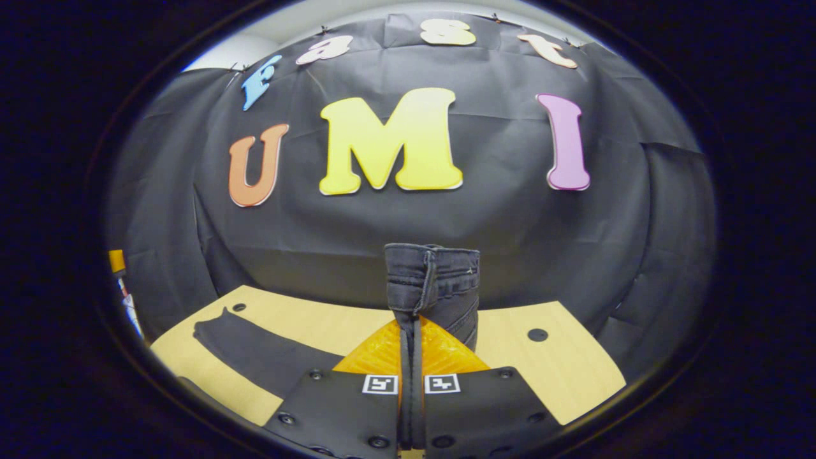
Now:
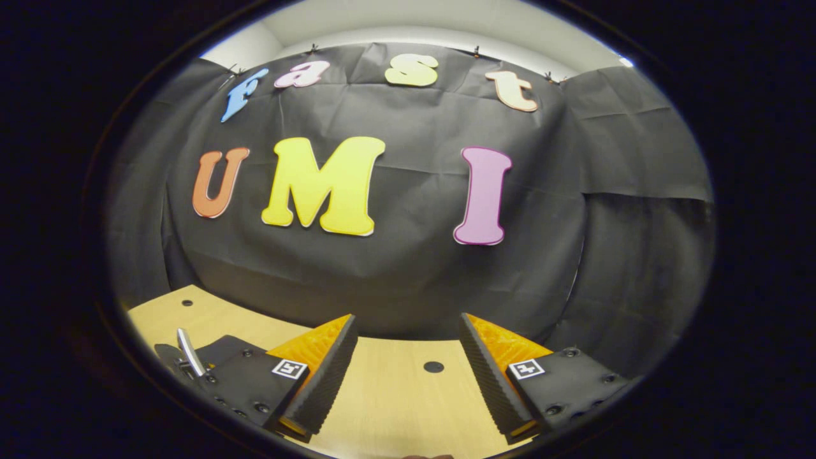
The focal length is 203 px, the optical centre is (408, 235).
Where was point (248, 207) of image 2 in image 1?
[300, 182]
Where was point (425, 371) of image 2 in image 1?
[531, 341]
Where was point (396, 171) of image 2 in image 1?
[473, 118]
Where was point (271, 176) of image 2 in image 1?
[323, 142]
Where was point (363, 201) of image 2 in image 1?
[445, 150]
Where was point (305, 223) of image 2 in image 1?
[377, 185]
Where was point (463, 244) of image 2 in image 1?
[557, 190]
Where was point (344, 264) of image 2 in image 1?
[434, 226]
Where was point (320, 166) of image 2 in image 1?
[383, 121]
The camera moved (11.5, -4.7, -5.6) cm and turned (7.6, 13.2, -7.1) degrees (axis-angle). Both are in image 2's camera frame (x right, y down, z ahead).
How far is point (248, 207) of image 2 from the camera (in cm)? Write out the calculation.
In image 1: (300, 182)
Lens distortion: too large to triangulate
Depth by eye ≈ 46.4 cm
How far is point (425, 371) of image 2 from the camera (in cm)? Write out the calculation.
In image 1: (531, 341)
Lens distortion: too large to triangulate
Depth by eye ≈ 38.4 cm
